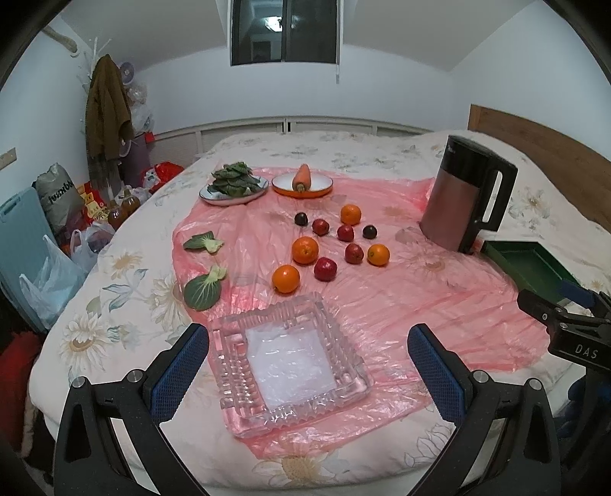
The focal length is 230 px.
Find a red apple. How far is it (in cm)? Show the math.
Position in the image: (325, 269)
Edge pixels: (321, 281), (329, 258)
Span in pixels = sqrt((329 - 321)^2 + (281 - 258)^2) = 24 px
True span: about 3.5 cm
Depth = focal length * true span / span in pixels = 230 * 3.5 / 24 = 33.5 cm
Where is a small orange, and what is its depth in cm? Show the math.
Position in the image: (285, 279)
Edge pixels: (286, 264), (286, 293)
Span in pixels = 293 - 264 = 29 px
True span: about 4.1 cm
Depth = focal length * true span / span in pixels = 230 * 4.1 / 29 = 32.5 cm
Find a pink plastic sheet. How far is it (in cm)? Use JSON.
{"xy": [457, 293], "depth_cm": 31.4}
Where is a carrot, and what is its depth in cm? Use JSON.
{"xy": [302, 181], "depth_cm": 56.6}
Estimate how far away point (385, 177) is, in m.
0.736
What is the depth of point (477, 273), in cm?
35.8
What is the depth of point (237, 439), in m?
0.166
